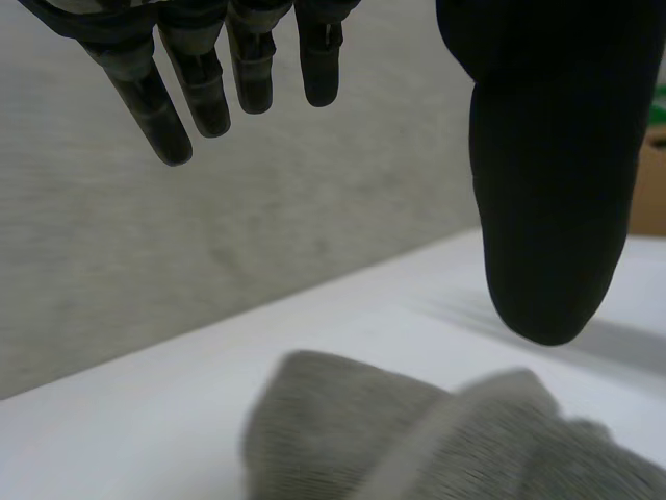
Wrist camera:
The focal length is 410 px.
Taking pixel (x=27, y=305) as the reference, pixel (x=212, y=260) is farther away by 4.7 in.
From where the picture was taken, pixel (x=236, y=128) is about 26.3 in away.
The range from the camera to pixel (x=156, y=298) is 25.2 in.
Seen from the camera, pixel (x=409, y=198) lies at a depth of 33.9 in.
